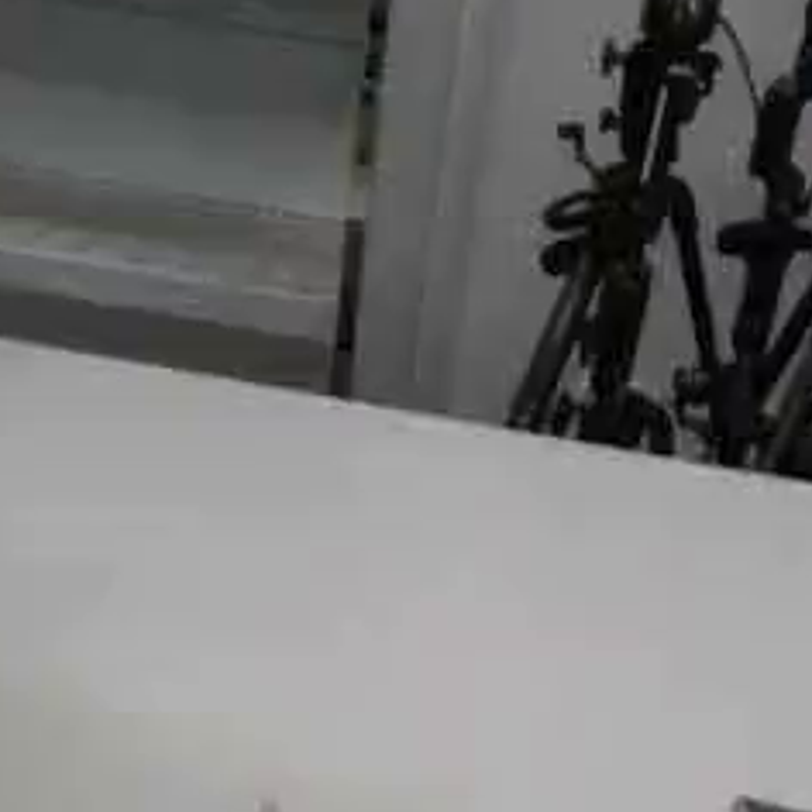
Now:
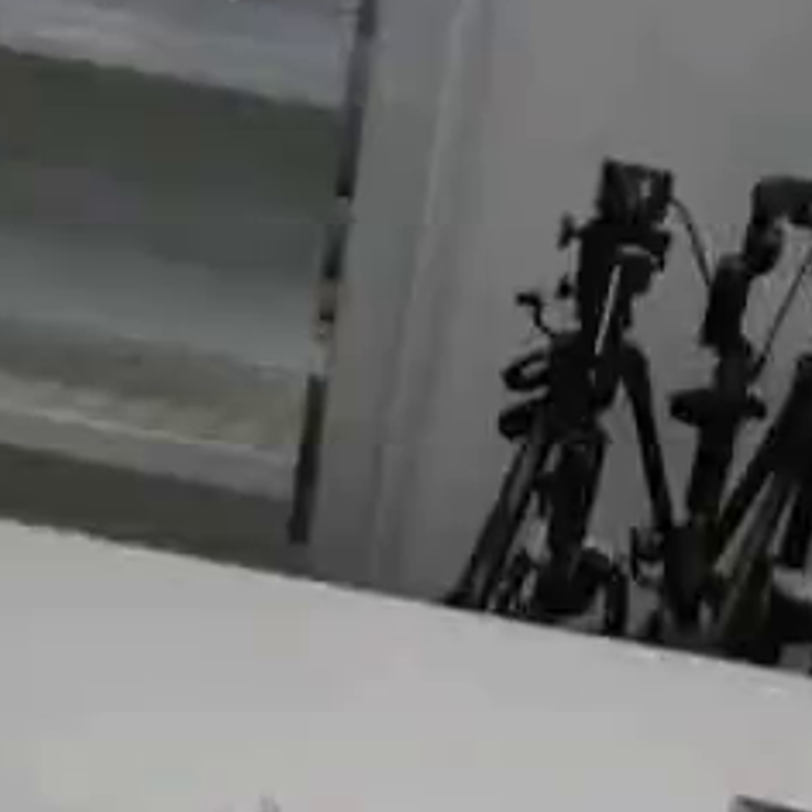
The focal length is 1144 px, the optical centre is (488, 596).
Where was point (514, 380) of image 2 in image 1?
[555, 219]
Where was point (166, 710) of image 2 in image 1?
[231, 524]
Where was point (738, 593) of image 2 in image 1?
[785, 435]
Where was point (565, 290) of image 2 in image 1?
[609, 122]
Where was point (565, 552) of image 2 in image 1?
[610, 395]
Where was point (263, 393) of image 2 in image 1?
[301, 240]
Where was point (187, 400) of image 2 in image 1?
[223, 248]
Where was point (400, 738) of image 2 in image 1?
[462, 549]
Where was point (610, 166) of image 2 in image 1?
out of view
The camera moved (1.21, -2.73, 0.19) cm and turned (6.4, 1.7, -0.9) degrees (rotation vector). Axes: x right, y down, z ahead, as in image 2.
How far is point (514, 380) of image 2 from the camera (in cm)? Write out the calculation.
In image 1: (555, 219)
Lens distortion: small
Corrected for the turn = (555, 219) rotated by (-6.4, -1.7, 0.9) degrees = (524, 357)
Parallax in y = 357 - 380 = -23 px
Pixels from centre = 357 - 596 = -239 px
Depth = (focal length * move down - pixels from centre * move ahead) / parallax = (1144 * (-2.73) - (-239) * 0.19) / (-23) = (-3123.12 - (-45.41)) / (-23) = -3077.71 / (-23) = 133.8 cm
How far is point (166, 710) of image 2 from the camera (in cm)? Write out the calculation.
In image 1: (231, 524)
Lens distortion: small
Corrected for the turn = (231, 524) rotated by (-6.4, -1.7, 0.9) degrees = (196, 648)
Parallax in y = 648 - 710 = -62 px
Pixels from centre = 648 - 596 = 52 px
Depth = (focal length * move down - pixels from centre * move ahead) / parallax = (1144 * (-2.73) - 52 * 0.19) / (-62) = (-3123.12 - 9.88) / (-62) = -3133 / (-62) = 50.5 cm
